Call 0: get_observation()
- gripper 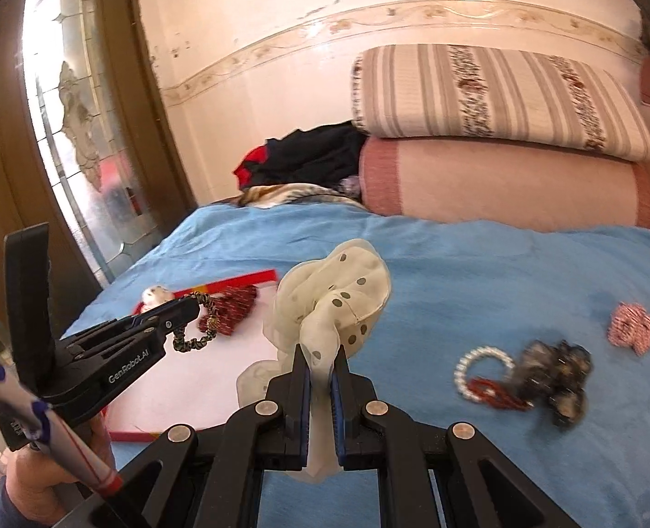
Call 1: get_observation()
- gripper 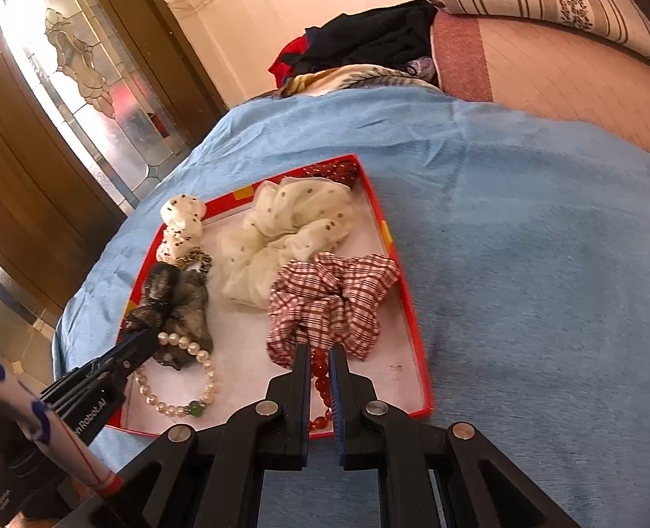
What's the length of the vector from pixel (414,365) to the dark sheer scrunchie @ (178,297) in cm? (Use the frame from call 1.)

18.9 cm

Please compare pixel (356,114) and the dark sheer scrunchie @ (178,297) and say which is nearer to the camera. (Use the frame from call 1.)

The dark sheer scrunchie @ (178,297)

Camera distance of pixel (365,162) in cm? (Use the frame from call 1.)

32.4 cm

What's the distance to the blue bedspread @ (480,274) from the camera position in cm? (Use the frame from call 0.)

37.5 cm

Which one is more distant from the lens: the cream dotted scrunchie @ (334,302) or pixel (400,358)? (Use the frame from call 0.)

Pixel (400,358)

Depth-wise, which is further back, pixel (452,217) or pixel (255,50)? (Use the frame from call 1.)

Pixel (255,50)

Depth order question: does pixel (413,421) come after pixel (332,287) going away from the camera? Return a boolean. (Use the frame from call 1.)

False

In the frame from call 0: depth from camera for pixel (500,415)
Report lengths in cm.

20.2 cm

